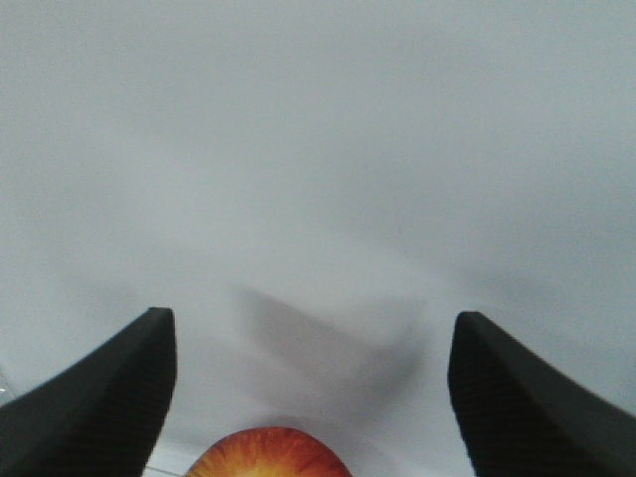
* **pixel (x=123, y=389) camera depth (centimeters):** 9
* **viewer distance to pixel (x=397, y=242) (centimeters):** 16
* **pixel (x=65, y=29) depth value (centimeters):** 15
* **estimated 3D distance, pixel (x=395, y=256) to pixel (x=116, y=376) (centimeters):** 10
* **pixel (x=560, y=344) ↔ pixel (x=65, y=29) distance (centimeters):** 18
* **distance camera to pixel (x=560, y=344) (centimeters):** 16
* **measured depth of pixel (x=116, y=376) (centimeters):** 8
* **pixel (x=395, y=256) range from camera (centimeters):** 16
